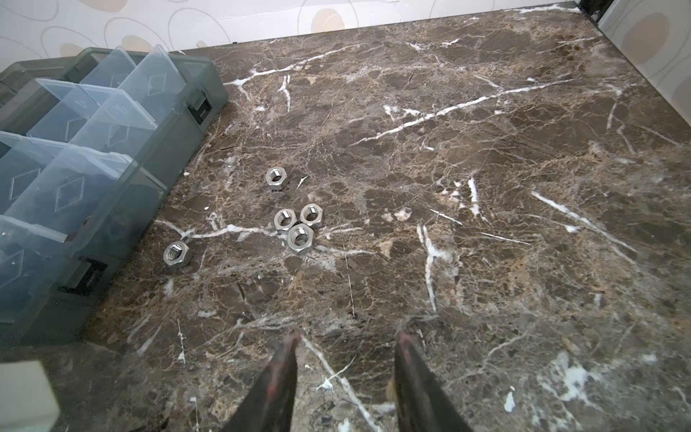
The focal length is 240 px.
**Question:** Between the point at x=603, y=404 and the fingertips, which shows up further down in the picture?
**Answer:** The point at x=603, y=404.

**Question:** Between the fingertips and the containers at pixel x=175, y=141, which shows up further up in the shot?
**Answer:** The containers at pixel x=175, y=141.

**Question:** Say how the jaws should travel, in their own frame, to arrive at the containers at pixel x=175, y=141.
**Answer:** 18.2 cm to the left, 3.7 cm up, 19.8 cm forward.

